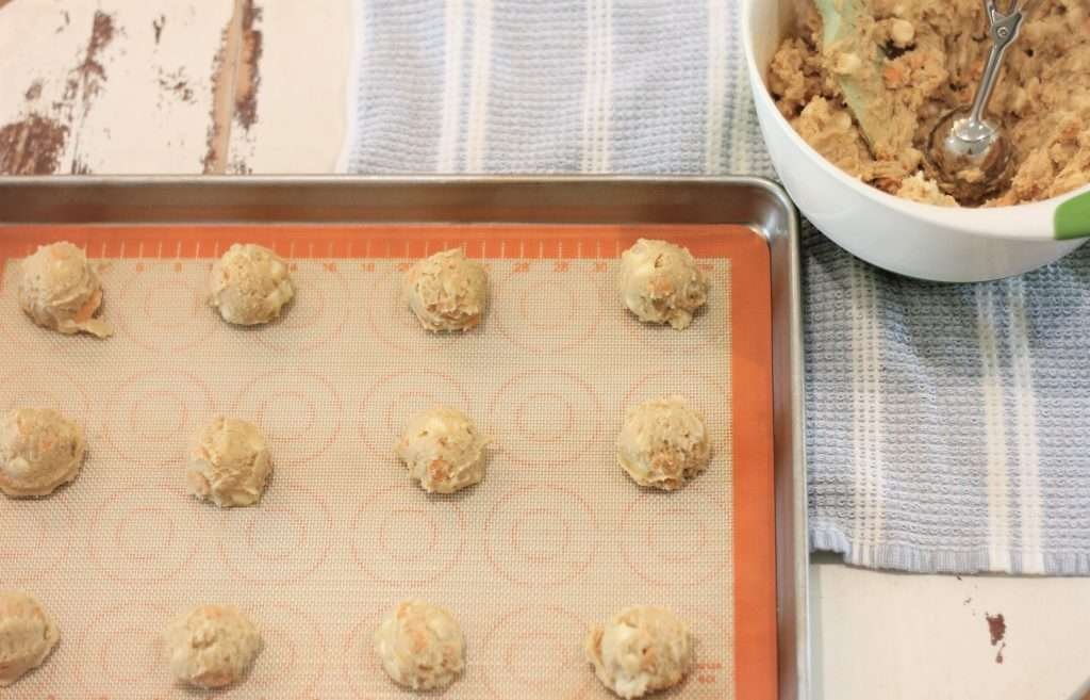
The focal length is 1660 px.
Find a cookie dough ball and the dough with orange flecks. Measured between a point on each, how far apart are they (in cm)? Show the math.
Cookie dough ball: at (640, 651), depth ≈ 71.9 cm
Dough with orange flecks: at (62, 291), depth ≈ 78.2 cm
Offset across the image ≈ 31.1 cm
Depth offset = 78.2 - 71.9 = 6.3 cm
Distance = √(offset across the image² + depth offset²) = √(31.1² + 6.3²) = 31.7 cm
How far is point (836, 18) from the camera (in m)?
0.753
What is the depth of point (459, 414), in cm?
76.8
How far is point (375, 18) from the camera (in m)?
0.859
